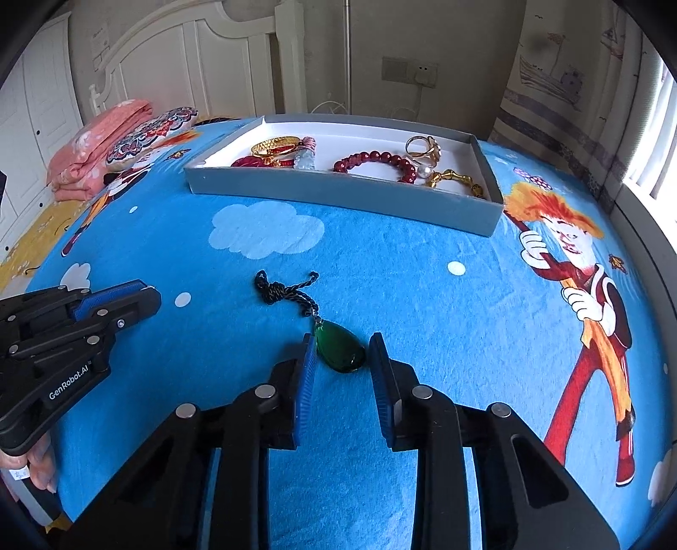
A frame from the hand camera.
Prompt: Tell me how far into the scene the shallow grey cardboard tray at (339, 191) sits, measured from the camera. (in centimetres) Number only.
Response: 19.2

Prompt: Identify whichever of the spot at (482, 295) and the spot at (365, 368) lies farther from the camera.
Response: spot at (482, 295)

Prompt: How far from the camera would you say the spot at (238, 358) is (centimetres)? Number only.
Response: 12.7

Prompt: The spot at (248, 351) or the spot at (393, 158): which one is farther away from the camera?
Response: spot at (393, 158)

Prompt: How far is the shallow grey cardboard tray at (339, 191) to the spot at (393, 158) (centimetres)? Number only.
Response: 9.5

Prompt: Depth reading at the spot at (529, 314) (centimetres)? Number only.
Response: 13.8

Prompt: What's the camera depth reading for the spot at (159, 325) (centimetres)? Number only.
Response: 13.9

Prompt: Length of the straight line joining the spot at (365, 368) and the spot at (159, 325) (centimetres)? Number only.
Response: 13.2

